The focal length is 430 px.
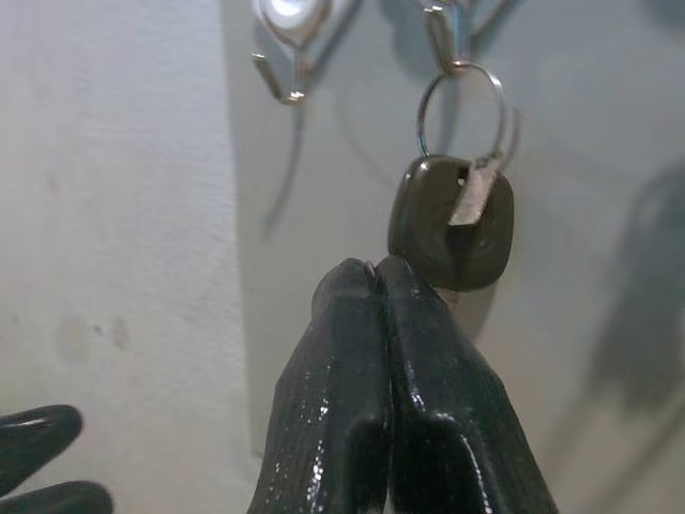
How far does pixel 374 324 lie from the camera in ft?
0.231

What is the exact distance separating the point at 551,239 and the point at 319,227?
7.2cm

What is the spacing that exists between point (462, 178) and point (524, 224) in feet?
0.057

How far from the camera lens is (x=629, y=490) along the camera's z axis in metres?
0.094

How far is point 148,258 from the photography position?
0.236m

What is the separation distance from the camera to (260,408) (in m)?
0.188

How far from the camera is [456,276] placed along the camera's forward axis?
0.100 metres

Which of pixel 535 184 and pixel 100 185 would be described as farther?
pixel 100 185

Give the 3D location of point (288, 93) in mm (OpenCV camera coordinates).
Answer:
(-18, -52, 142)

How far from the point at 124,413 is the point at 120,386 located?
0.071 ft

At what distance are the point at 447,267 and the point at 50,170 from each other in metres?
0.330

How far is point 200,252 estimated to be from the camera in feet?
0.652

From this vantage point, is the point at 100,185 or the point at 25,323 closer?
the point at 100,185

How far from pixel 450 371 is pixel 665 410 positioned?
59 millimetres

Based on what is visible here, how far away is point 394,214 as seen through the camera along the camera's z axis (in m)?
0.101

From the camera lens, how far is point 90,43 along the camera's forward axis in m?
0.236

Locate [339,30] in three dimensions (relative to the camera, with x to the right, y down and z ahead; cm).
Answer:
(-0.1, -6.4, 12.5)

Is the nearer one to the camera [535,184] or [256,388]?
[535,184]

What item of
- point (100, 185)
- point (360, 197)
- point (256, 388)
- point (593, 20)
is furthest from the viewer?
point (100, 185)

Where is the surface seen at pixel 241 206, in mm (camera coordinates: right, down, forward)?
(-40, -18, 170)

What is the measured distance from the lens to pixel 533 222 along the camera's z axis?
0.096 meters

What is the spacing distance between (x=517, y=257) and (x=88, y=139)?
0.263 m

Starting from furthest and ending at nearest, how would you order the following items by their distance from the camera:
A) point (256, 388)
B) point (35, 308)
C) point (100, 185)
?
point (35, 308) → point (100, 185) → point (256, 388)
